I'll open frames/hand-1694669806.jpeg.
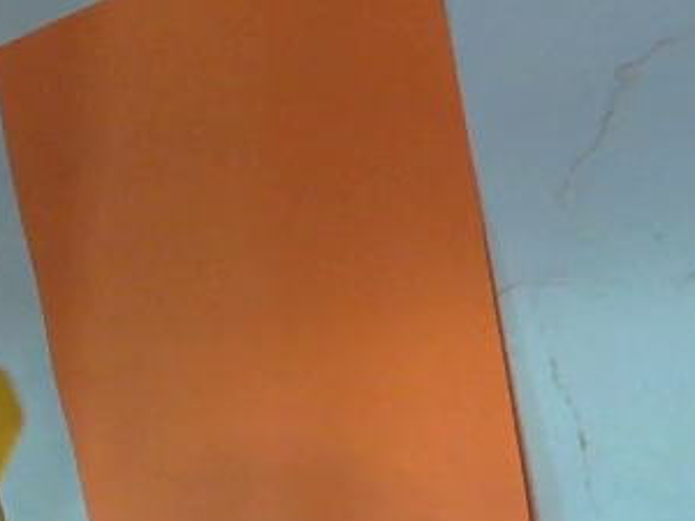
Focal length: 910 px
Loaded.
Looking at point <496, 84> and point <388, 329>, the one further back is point <388, 329>.
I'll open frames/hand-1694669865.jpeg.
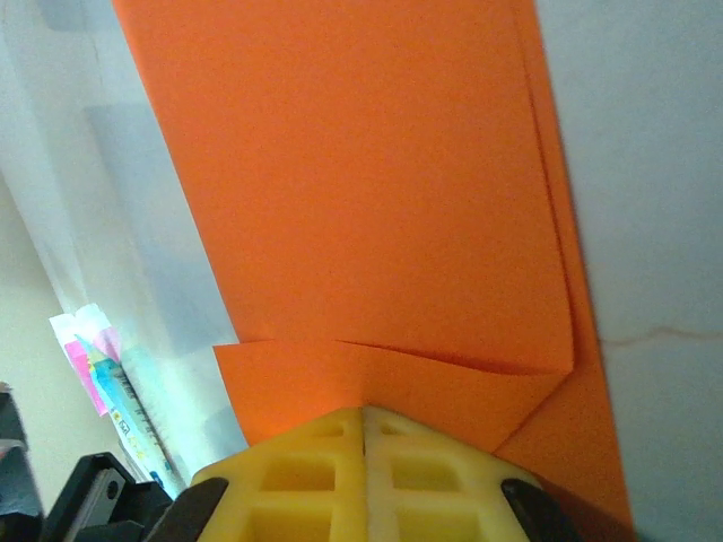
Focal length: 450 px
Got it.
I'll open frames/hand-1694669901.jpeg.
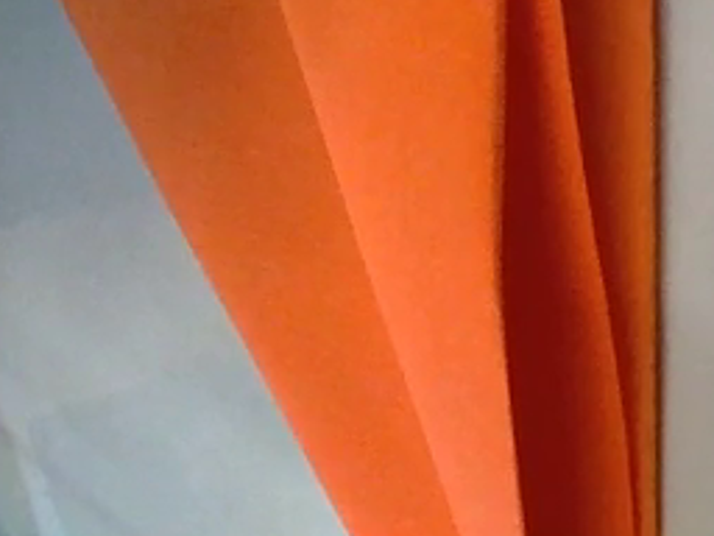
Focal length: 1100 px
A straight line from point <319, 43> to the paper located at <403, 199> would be 0.014 metres long.
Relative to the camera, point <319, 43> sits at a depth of 0.087 metres.
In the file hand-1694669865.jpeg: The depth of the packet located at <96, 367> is 0.347 metres.
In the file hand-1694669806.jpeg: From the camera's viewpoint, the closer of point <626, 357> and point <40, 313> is point <626, 357>.
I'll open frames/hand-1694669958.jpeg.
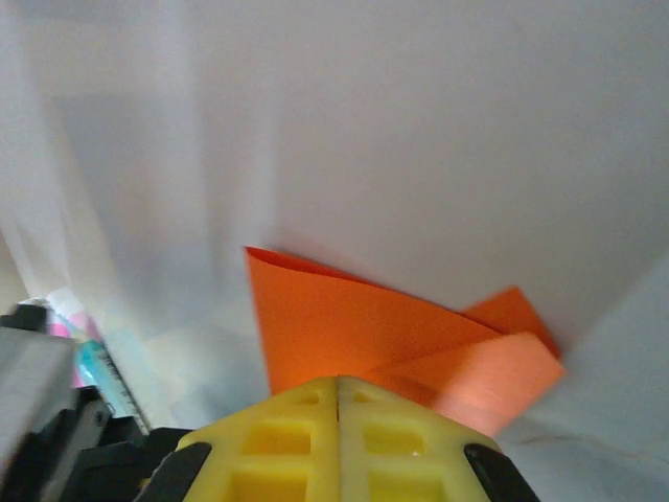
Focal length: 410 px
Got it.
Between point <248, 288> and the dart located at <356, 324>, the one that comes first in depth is the dart located at <356, 324>.
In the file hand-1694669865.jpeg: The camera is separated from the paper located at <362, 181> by 0.070 metres.
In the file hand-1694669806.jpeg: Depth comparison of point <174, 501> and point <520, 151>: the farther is point <174, 501>.
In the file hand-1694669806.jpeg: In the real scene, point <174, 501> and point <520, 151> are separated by 0.178 metres, point to point.
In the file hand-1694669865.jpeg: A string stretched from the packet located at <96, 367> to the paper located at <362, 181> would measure 0.357 metres.
